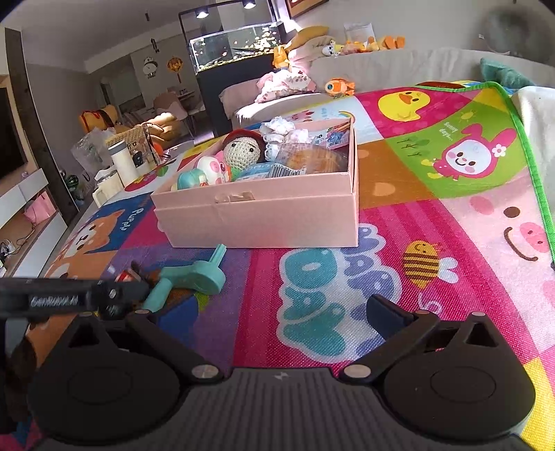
Compare the pink box @ 263,219 with the surface at 150,188: which one is closer to the camera? Answer: The pink box @ 263,219
how far is it the surface at 150,188 to the surface at 472,269 Answer: Roughly 20.6 inches
I need to know which is nearer the camera, the surface at 474,96 or the surface at 165,98. Answer: The surface at 474,96
The surface at 150,253: less than 16 inches from camera? Answer: Yes
Which is closer to the camera if you compare the surface at 472,269 and the surface at 97,67? Answer: The surface at 472,269
What's the camera's distance to the surface at 477,318? Answer: Roughly 2.8 inches
